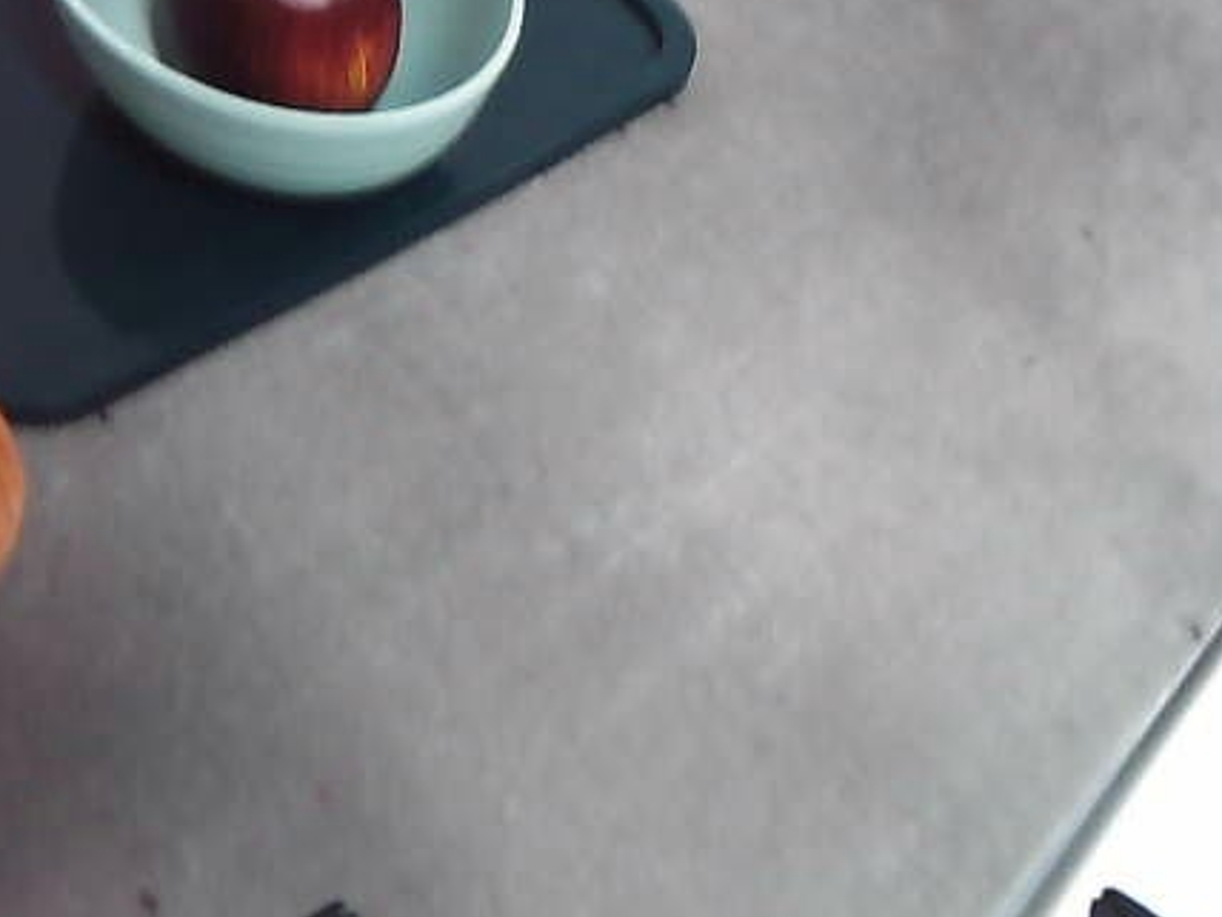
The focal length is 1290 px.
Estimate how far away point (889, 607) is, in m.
0.388
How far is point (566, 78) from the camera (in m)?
0.421
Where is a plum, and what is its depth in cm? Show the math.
Pixel: (284, 9)
Endpoints: (172, 22), (401, 22)
Size in the image = 401 − 172 = 229 px
True size ≈ 5.9 cm
Distance from the camera = focal length × true size / size in the image = 1290 × 5.9 / 229 = 33.2 cm
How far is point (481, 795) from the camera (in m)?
0.321
